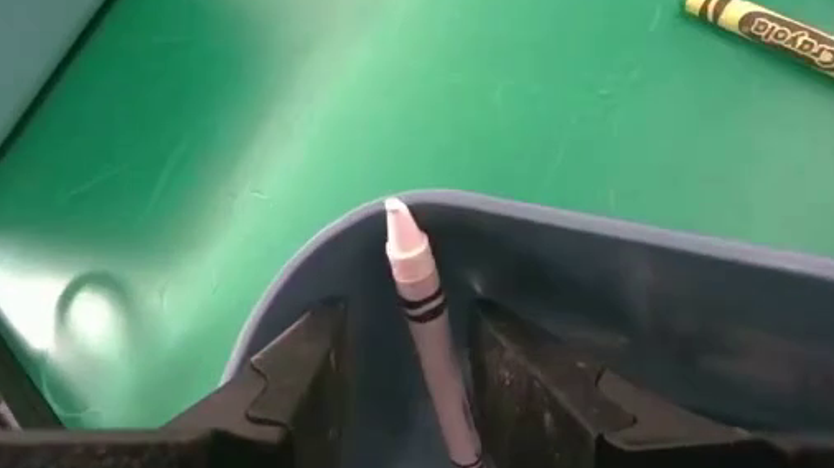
Calculate the tool-frame translation, excluding approach, that aligns the gripper with the pale crayon at (417, 313).
0.1 cm to the right and 0.5 cm up.
Give me the depth of the pale crayon at (417, 313).
About 10.1 cm from the camera.
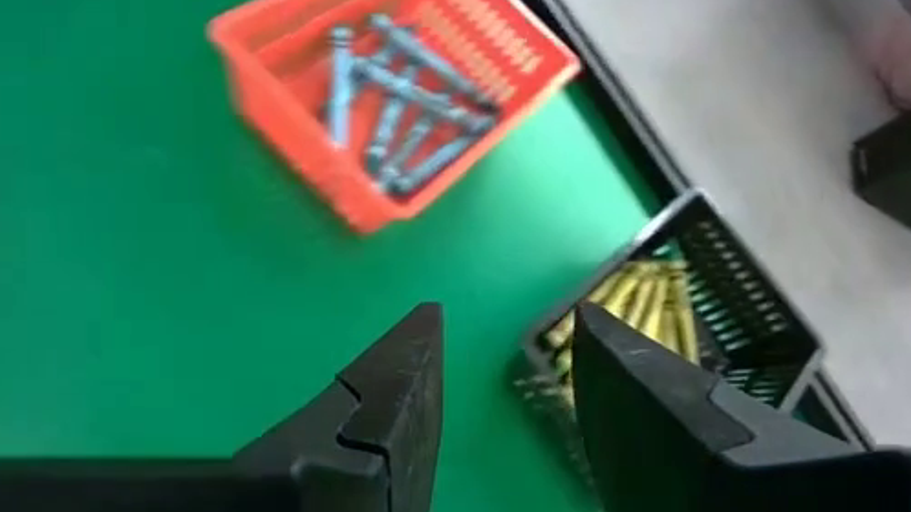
Give me the depth of the orange tray at (485, 24).
About 33.5 cm from the camera.
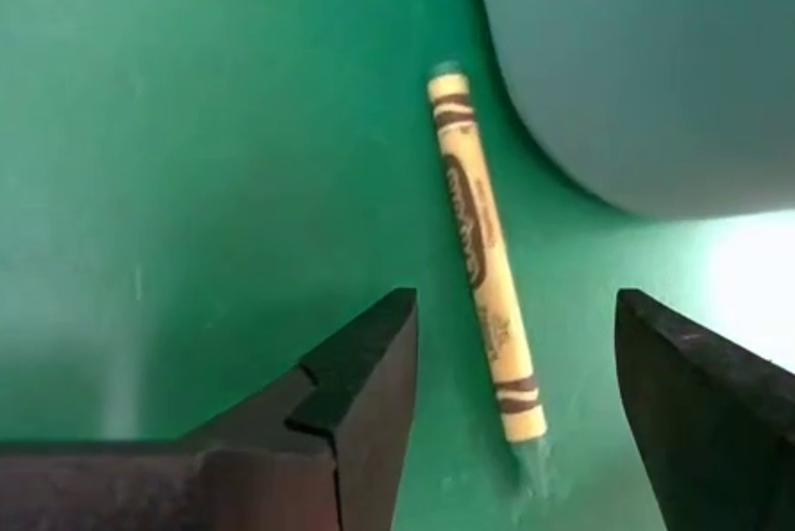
Give me the depth of the yellow-green crayon.
About 11.8 cm from the camera.
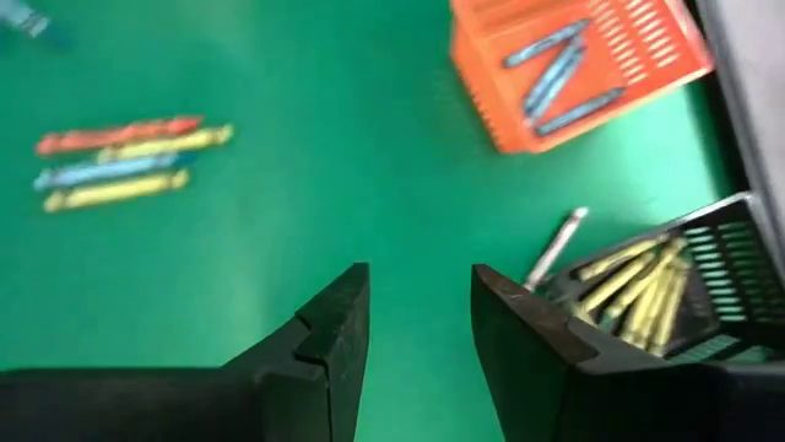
Give me the depth of the silver crayon at (555, 246).
About 28.7 cm from the camera.
